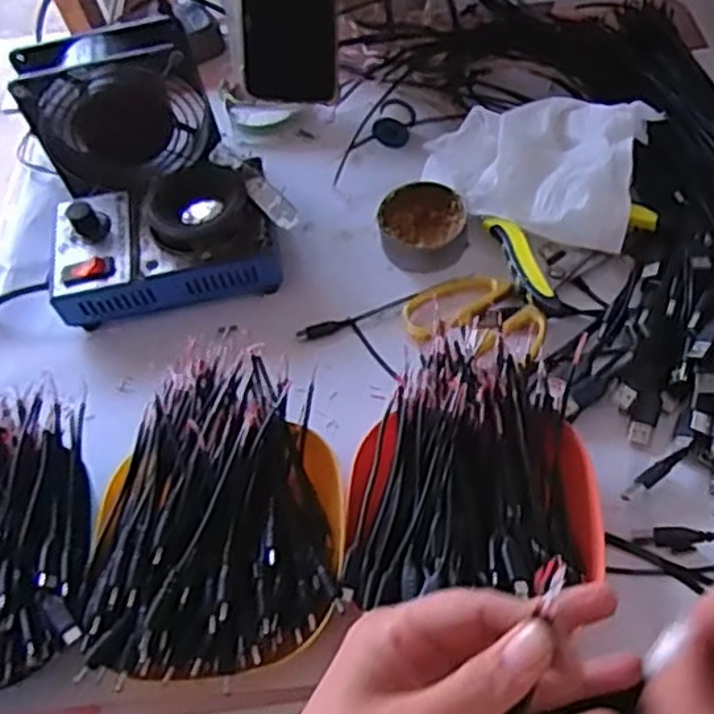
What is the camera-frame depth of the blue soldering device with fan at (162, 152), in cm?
56.0
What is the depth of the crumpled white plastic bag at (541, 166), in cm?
56.3
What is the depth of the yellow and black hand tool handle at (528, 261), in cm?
54.3
